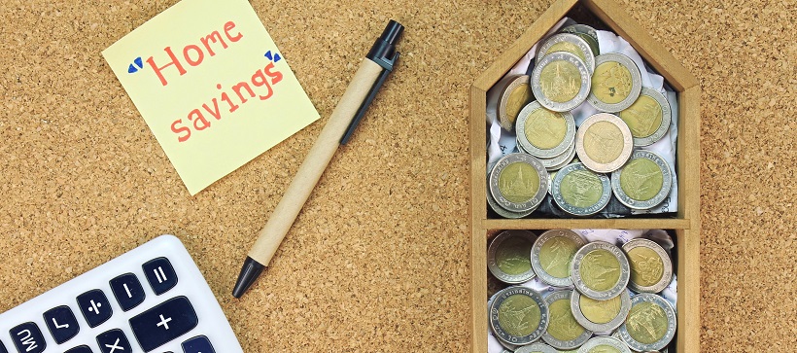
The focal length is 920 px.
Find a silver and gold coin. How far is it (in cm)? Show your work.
Location: (518, 315)
Edge pixels: (489, 307), (547, 323)
Size in pixels = √((547 - 489)² + (323 - 307)²) = 60 px
Real size ≈ 2.6 cm
Depth = focal length × real size / size in pixels = 920 × 2.6 / 60 = 39.9 cm
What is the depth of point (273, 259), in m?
0.429
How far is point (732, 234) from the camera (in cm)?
42.8
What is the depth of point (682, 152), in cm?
38.3
